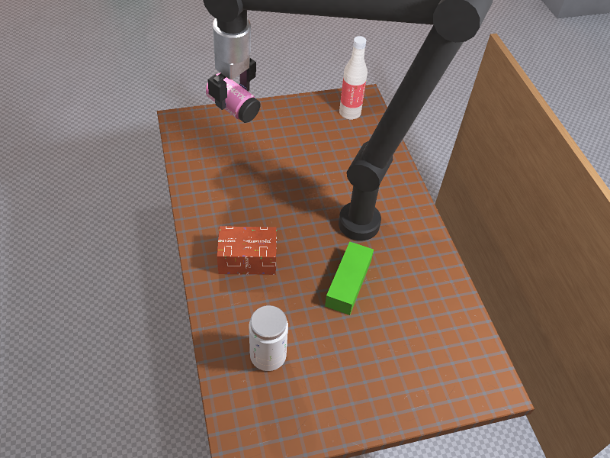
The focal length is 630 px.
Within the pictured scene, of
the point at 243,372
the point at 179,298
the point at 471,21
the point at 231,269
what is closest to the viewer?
the point at 471,21

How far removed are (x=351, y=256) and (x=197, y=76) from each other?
1771 millimetres

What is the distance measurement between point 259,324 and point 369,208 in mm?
399

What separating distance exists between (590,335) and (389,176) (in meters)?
0.630

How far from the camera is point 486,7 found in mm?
966

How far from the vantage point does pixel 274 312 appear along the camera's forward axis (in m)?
1.164

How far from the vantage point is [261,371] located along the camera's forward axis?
1.240 metres

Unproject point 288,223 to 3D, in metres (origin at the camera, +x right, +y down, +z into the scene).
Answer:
(-0.038, -0.013, 1.475)

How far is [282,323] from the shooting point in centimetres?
115.1

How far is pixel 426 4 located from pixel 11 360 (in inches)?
65.39

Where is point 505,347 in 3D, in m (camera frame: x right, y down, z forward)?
(0.635, 0.375, 1.995)

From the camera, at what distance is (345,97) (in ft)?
5.451

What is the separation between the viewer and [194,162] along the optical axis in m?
1.580

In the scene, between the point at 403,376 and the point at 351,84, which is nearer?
the point at 403,376

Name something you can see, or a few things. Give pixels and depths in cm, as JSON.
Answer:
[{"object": "block", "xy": [349, 278], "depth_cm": 133.6}, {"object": "bottle", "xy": [354, 82], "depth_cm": 161.1}, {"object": "jar", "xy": [239, 101], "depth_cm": 132.1}]

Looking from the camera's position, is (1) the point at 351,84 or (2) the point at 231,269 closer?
(2) the point at 231,269

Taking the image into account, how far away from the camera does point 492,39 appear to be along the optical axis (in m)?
1.779

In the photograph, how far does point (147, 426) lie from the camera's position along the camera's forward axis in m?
1.859
